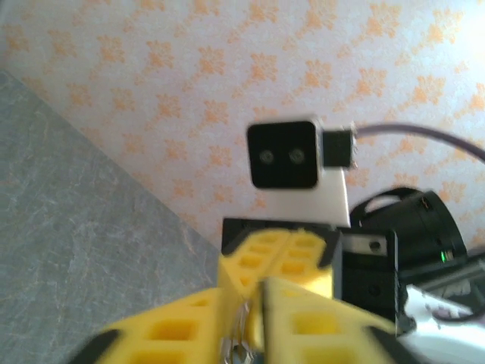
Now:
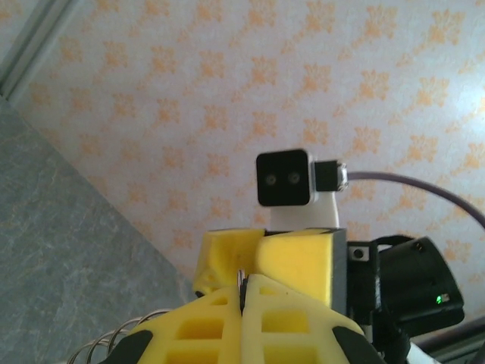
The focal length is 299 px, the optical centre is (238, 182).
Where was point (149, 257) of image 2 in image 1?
[152, 207]
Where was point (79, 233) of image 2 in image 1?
[81, 188]
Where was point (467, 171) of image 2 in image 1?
[472, 113]
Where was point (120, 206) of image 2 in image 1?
[117, 158]
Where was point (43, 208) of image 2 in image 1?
[40, 165]
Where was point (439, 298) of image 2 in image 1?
moved
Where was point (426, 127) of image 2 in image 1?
[434, 66]
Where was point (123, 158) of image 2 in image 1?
[116, 108]
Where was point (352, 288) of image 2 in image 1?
moved
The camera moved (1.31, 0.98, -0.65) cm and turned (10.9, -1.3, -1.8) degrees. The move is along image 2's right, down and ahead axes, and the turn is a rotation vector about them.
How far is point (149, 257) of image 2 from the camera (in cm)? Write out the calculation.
In image 1: (152, 207)
Lens distortion: small
With the camera's turn undone = (152, 207) rotated by (-10.9, 1.3, 1.8) degrees = (155, 263)
Parallax in x = 155 - 149 = 6 px, too small to triangulate
Depth by eye: about 61.3 cm
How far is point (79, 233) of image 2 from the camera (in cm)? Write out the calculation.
In image 1: (81, 188)
Lens distortion: small
With the camera's turn undone = (81, 188) rotated by (-10.9, 1.3, 1.8) degrees = (85, 240)
Parallax in y = 240 - 233 = 7 px, too small to triangulate
Depth by eye: about 52.2 cm
